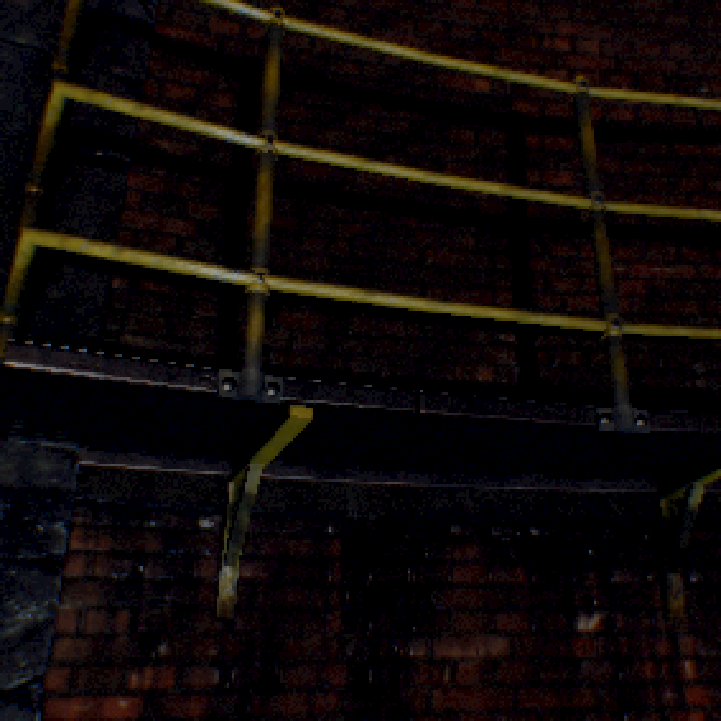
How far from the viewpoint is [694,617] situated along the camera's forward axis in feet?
11.6

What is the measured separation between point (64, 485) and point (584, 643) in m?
2.14

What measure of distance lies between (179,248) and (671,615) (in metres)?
2.58

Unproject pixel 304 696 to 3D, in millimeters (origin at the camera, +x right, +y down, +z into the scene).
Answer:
(-196, 1221, 3186)

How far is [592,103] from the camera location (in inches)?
160

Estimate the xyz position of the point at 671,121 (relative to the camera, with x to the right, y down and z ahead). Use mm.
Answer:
(1636, -1265, 4089)

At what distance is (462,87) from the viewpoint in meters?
3.98

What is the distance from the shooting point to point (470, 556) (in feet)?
11.5

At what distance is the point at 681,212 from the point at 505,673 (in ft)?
6.34

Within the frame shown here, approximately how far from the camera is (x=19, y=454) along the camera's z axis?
2.89 m

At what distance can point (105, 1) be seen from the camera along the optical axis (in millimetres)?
3306

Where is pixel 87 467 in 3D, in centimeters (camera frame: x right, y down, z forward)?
(-98, 37, 306)

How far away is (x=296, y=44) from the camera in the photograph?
3.78 m

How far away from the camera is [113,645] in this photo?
3027 millimetres

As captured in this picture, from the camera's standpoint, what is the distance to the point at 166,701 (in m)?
3.04

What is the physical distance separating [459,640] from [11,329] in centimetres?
208
